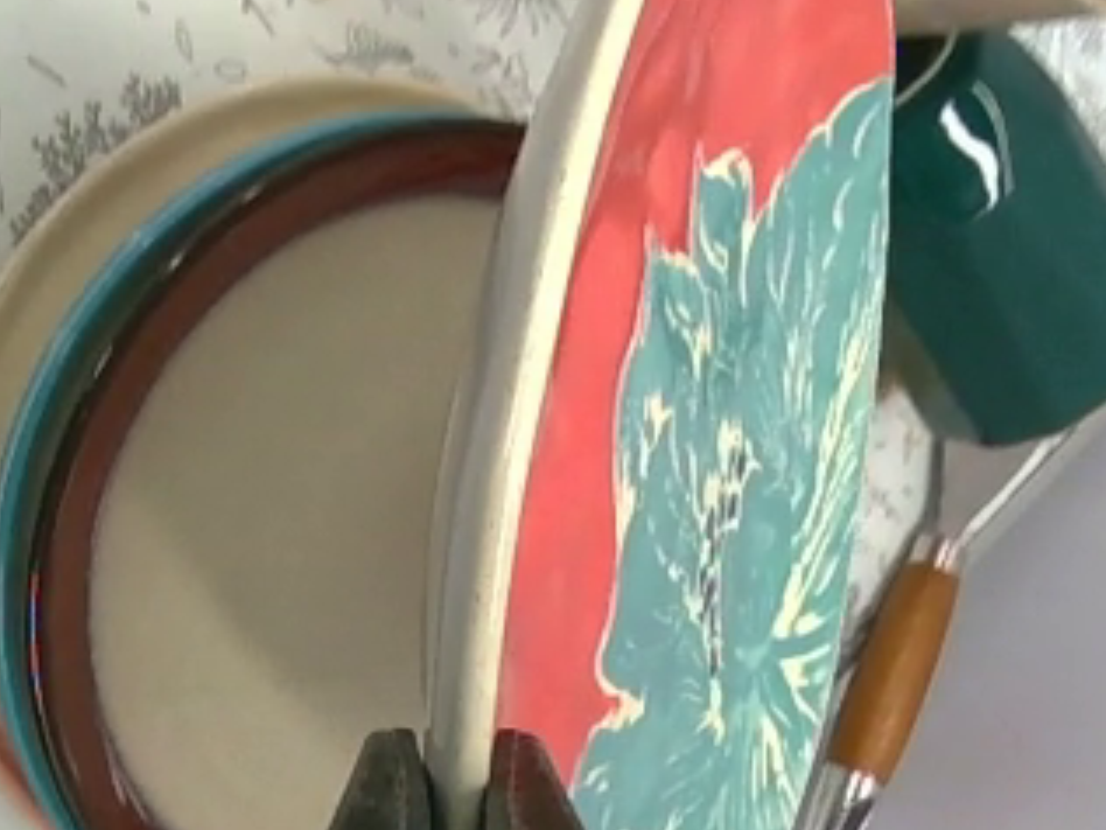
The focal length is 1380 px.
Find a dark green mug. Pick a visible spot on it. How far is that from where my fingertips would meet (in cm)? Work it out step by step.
Where the fingertips would meet: pixel (464, 753), depth ≈ 14.9 cm
Dark green mug: pixel (1030, 288), depth ≈ 37.4 cm
Forward = object depth − fingertip depth = 37.4 − 14.9 = 22.5 cm
Right of the fingertips ≈ 15.3 cm
Down from the fingertips ≈ -9.8 cm
Total distance = √(forward² + right² + down²) = √(22.5² + 15.3² + (-9.8)²) = 28.9 cm
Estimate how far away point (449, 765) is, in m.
0.12
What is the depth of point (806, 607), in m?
0.28
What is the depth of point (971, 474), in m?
0.49
